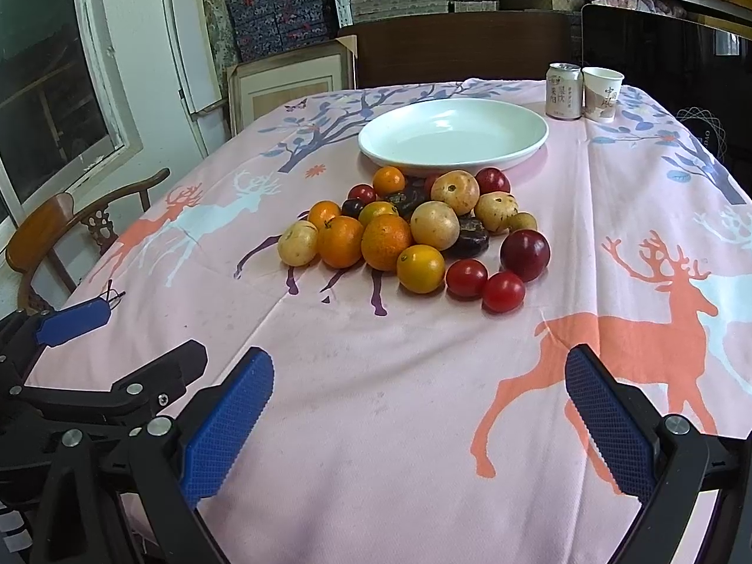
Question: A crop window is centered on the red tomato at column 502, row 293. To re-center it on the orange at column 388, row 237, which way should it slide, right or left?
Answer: Left.

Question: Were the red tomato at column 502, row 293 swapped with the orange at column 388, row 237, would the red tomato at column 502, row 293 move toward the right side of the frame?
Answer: No.

